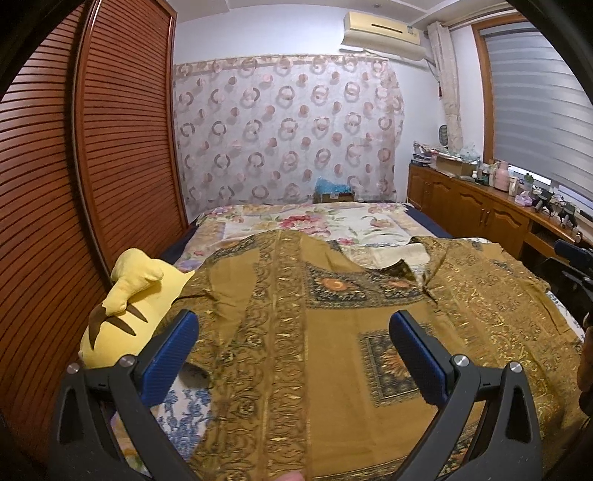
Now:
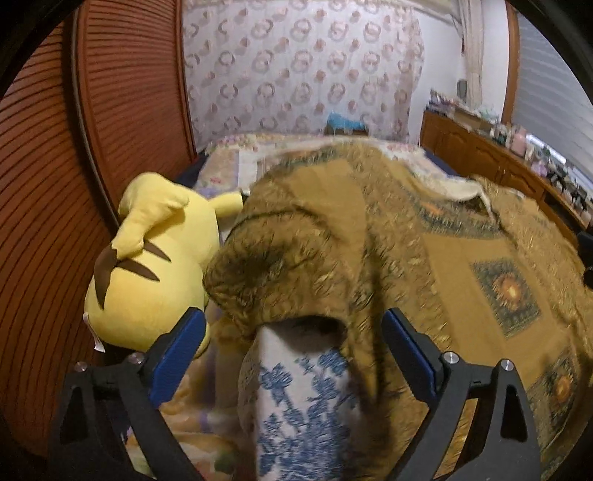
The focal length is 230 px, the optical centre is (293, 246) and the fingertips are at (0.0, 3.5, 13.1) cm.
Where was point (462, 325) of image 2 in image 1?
[321, 388]
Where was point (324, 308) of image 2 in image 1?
[190, 359]
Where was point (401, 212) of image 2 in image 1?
[291, 293]
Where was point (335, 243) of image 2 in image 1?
[218, 319]
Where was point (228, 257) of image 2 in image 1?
[163, 324]
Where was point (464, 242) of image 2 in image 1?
[362, 312]
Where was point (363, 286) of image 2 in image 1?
[232, 351]
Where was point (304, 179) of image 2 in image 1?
[220, 269]
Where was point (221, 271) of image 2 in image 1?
[159, 332]
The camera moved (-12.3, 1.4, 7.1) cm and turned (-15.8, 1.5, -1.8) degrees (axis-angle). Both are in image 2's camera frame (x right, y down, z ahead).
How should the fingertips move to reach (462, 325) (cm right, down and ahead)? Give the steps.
Match in image 1: (321, 388)
Lens distortion: too large to triangulate
Estimated depth ≈ 14.4 cm
Right of the camera ≈ 14.0 cm
Down from the camera ≈ 6.6 cm
Offset = (right, down, depth) - fingertips = (14.0, 6.6, 14.4) - (0.0, 3.5, 13.1) = (14.0, 3.1, 1.3) cm
Between the fingers? no
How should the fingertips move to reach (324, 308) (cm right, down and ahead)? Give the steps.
Match in image 1: (190, 359)
Lens distortion: too large to triangulate
Estimated depth ≈ 13.6 cm
Right of the camera = (x - centre x) * depth / focal length = (324 - 293) * 13.6 / 230 = 1.8 cm
Down from the camera = (y - centre y) * depth / focal length = (308 - 246) * 13.6 / 230 = 3.7 cm
Offset = (right, down, depth) - fingertips = (1.8, 3.7, 13.6) - (0.0, 3.5, 13.1) = (1.8, 0.2, 0.5) cm
Between the fingers? yes
